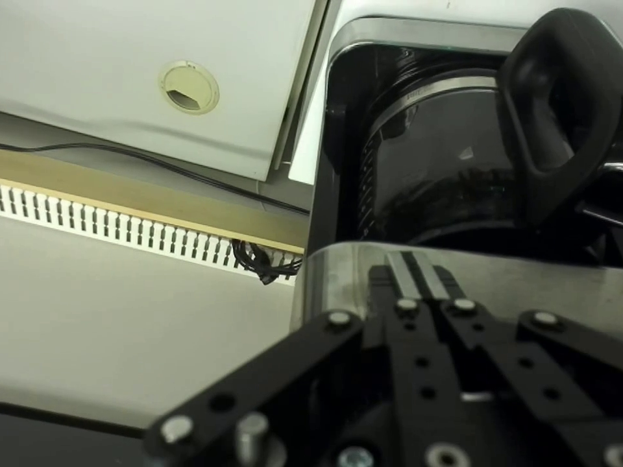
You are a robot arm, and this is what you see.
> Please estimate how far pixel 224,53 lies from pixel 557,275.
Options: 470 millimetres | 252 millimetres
470 millimetres
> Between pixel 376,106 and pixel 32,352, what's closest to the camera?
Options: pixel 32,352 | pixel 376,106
pixel 376,106
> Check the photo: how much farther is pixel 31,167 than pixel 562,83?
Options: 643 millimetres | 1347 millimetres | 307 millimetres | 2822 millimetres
307 millimetres
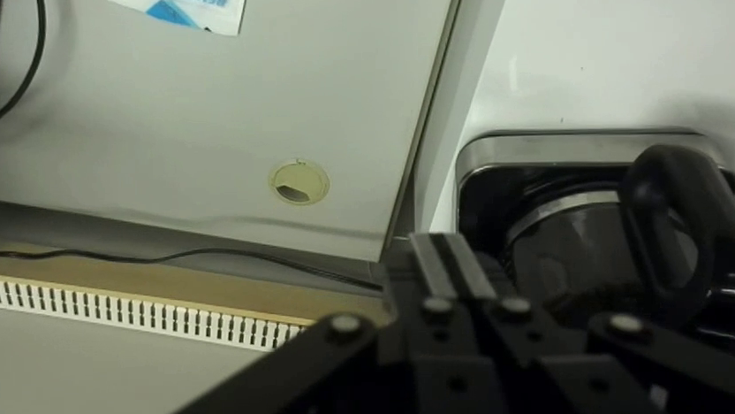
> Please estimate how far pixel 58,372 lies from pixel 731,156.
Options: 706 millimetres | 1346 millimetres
706 millimetres
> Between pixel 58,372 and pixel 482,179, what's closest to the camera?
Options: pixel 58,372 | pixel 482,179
pixel 482,179
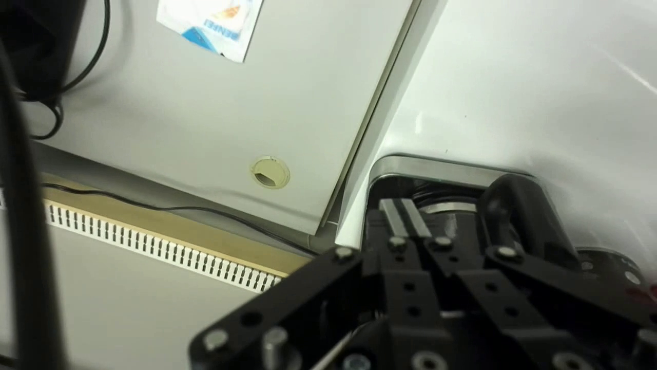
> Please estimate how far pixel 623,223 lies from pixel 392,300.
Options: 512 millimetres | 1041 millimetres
512 millimetres
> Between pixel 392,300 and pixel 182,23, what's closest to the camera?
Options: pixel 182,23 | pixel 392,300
pixel 392,300
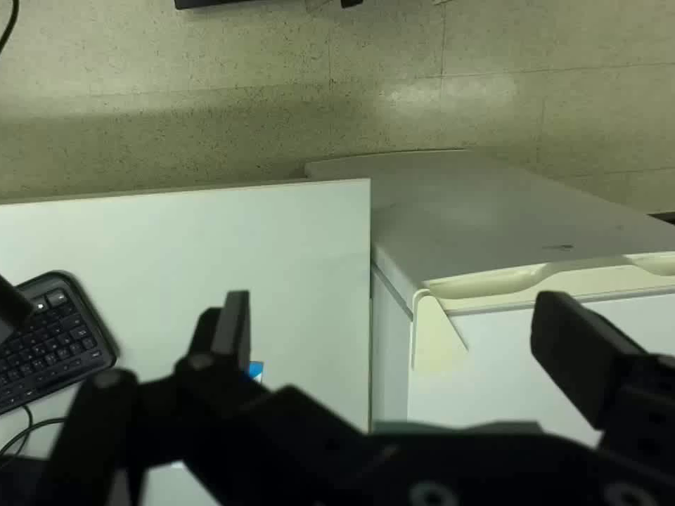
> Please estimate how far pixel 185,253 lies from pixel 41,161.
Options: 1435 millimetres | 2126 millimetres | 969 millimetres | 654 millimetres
969 millimetres
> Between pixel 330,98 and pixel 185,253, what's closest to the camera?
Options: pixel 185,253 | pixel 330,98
pixel 185,253
